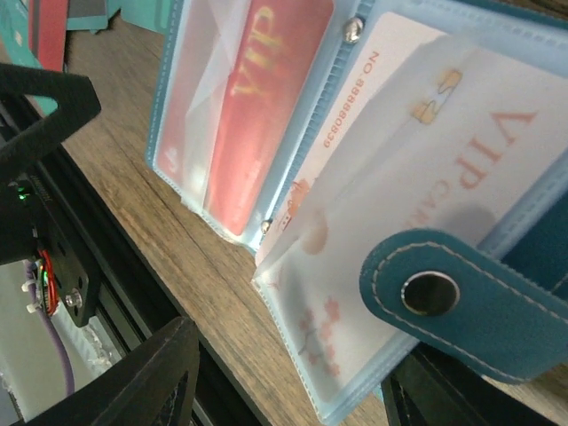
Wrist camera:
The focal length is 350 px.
(1) Which one is deeper in the image, the white VIP card at (461, 160) or the surface at (99, 115)?
a: the white VIP card at (461, 160)
b: the surface at (99, 115)
Solution: b: the surface at (99, 115)
(2) Please report the distance between the lens and the red VIP card at (266, 98).
a: 9 inches
b: 4 inches
Solution: b: 4 inches
(3) Is the surface at (145, 26) nearer to the camera than the surface at (31, 18), or the other way round?
a: the surface at (31, 18)
b: the surface at (145, 26)
Solution: b: the surface at (145, 26)
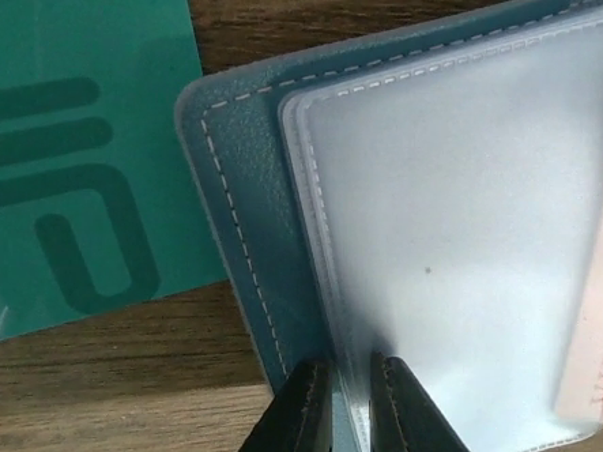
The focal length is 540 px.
(4) Which one is deeper in the image, the teal VIP card at (30, 95) or the surface at (554, 432)?
a: the teal VIP card at (30, 95)
b: the surface at (554, 432)
Solution: b: the surface at (554, 432)
(5) Please report the distance between the lens and the surface at (581, 138).
a: 2 inches
b: 3 inches
c: 1 inch
Solution: b: 3 inches
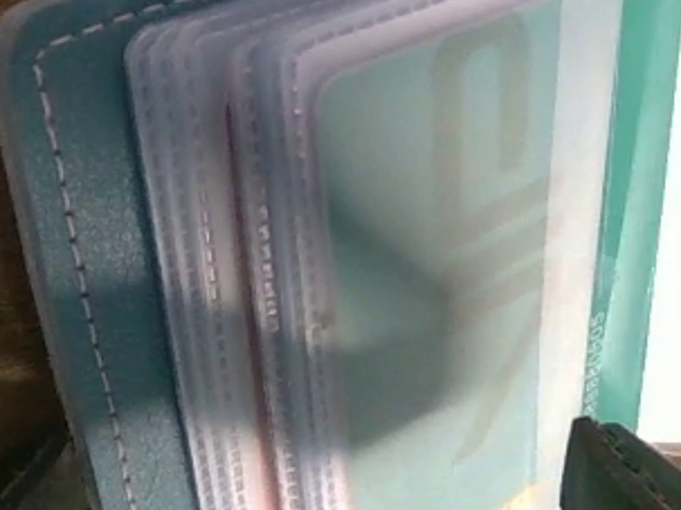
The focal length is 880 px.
(6) Which one is deeper in the image, the teal-green credit card at (461, 288) or the surface at (585, 347)?
a: the surface at (585, 347)
b: the teal-green credit card at (461, 288)
Solution: a: the surface at (585, 347)
(7) Please report the distance between the lens and the surface at (189, 41).
a: 12 inches
b: 7 inches
c: 5 inches
d: 3 inches
Solution: d: 3 inches
